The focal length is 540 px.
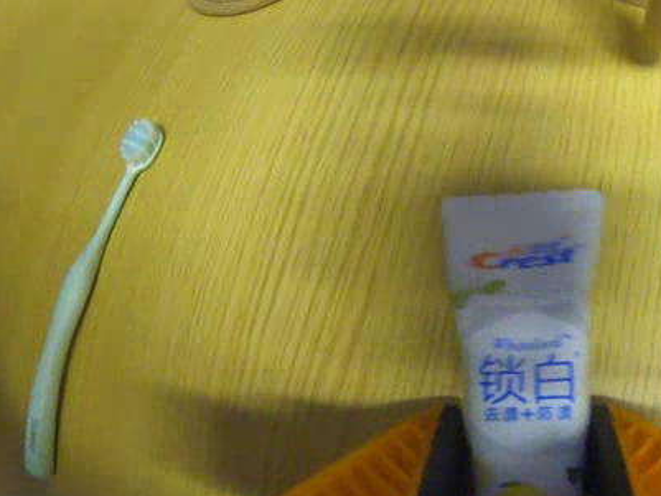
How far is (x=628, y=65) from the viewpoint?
162 mm

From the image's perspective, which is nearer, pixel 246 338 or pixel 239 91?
pixel 246 338

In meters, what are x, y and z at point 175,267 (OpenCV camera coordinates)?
(-0.062, 0.010, 0.204)

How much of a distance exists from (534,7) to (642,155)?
8.8 cm

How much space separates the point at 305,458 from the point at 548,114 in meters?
0.16

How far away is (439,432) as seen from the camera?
12.9 centimetres

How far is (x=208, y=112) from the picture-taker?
0.732 feet

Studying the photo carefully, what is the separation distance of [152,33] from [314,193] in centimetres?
16.1

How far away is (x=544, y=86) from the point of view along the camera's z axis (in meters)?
0.17

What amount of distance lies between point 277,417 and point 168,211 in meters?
0.10

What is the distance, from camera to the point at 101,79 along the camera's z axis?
0.865ft

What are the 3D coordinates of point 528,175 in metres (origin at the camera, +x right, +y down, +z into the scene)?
(0.065, -0.027, 0.164)

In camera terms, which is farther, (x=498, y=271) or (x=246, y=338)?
(x=246, y=338)

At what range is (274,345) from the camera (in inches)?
7.05

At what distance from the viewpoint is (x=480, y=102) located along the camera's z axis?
17.9 cm

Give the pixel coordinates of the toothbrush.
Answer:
(65, 327)

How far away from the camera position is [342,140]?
0.636 feet

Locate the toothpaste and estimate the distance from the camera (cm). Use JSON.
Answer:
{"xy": [523, 369], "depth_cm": 11.6}

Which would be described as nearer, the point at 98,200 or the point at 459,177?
the point at 459,177
